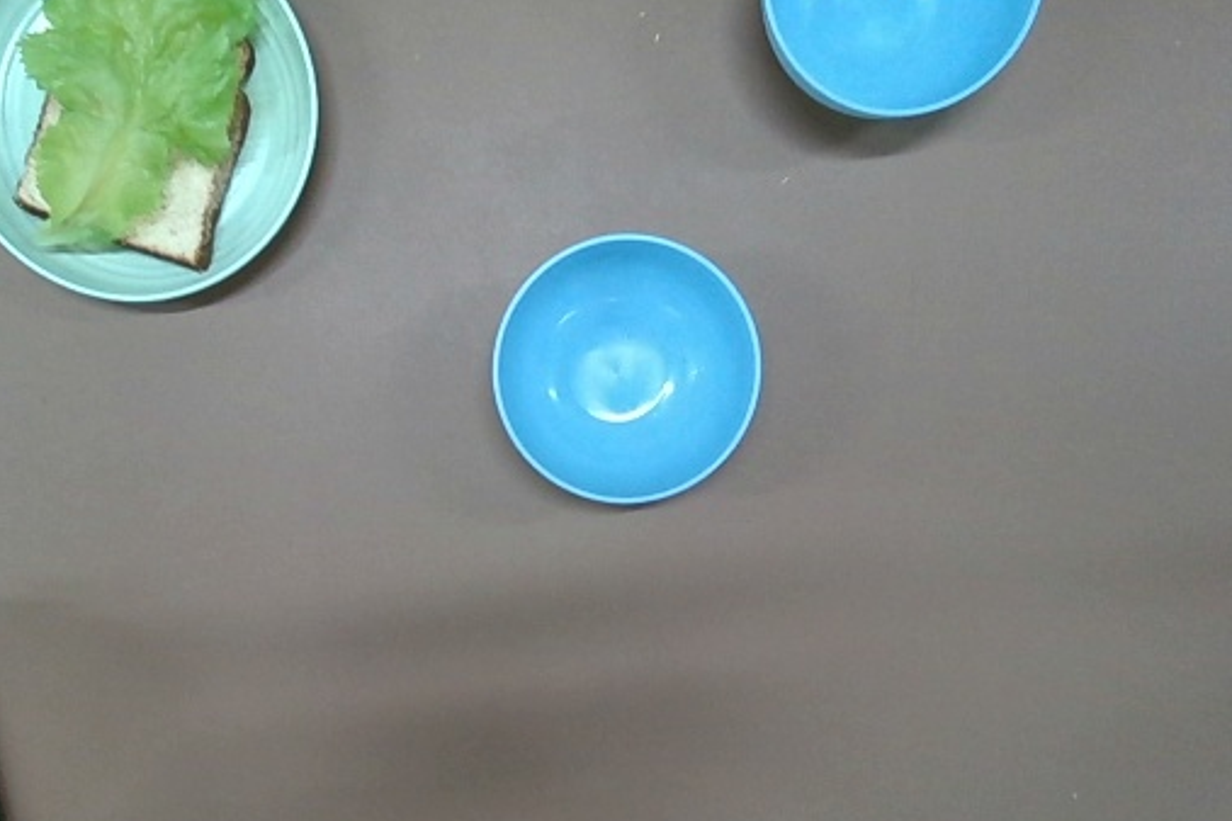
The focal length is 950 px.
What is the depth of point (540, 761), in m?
0.556
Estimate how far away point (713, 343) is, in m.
0.493
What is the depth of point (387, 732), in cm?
55.6
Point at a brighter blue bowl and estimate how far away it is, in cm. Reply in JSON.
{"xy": [890, 25], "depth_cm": 49.0}
